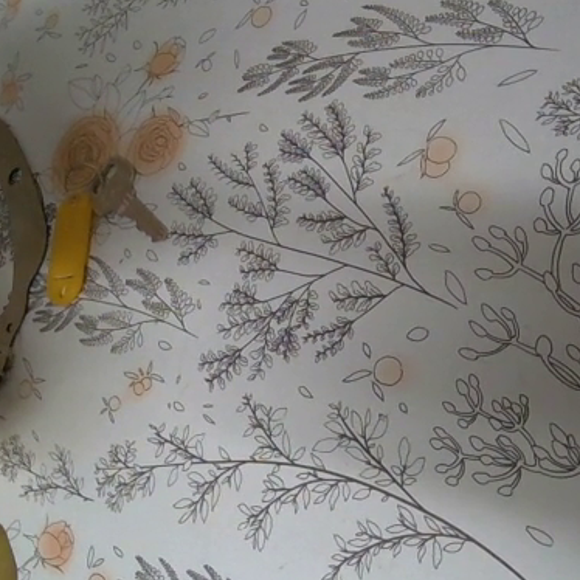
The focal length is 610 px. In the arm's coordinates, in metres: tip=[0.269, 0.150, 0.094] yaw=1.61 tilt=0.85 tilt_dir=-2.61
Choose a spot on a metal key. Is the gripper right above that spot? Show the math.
Metal key: pixel (113, 196)
Going straight down, the gripper lands at: (449, 521)
Gap right in the picture ≈ -0.127 m
Gap up in the picture ≈ 0.128 m
Picture right, in the arm's axes = (cos(yaw), sin(yaw)) = (cos(1.61), sin(1.61)) = (-0.039, 0.999)
Picture up, in the arm's axes = (-sin(yaw), cos(yaw)) = (-0.999, -0.039)
Move = gap right × picture right + gap up × picture up = -0.127 × (-0.039, 0.999) + 0.128 × (-0.999, -0.039) = (-0.123, -0.132) m
Target = tip + move = (0.269, 0.150) + (-0.123, -0.132) = (0.146, 0.018) m
Length of the move = √((-0.123)² + (-0.132)²) = 0.180 m
Lined up (within 0.02 m)? 0.180 ≥ 0.02, so no
